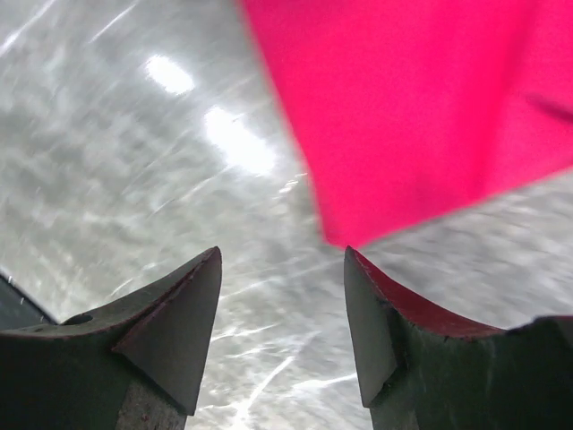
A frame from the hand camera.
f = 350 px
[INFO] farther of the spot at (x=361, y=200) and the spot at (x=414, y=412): the spot at (x=361, y=200)
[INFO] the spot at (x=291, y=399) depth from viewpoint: 9.6 in
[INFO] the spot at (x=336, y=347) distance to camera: 8.9 in
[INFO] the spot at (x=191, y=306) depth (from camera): 4.1 in
